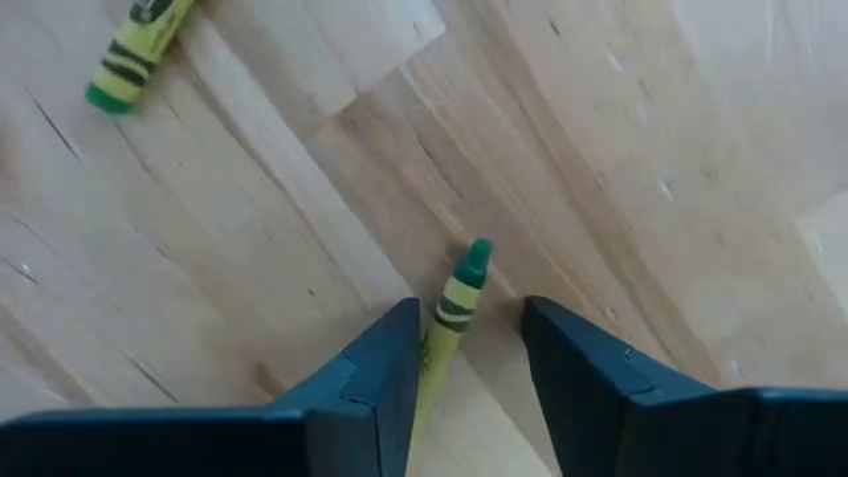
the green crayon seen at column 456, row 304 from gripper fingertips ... 1.2cm
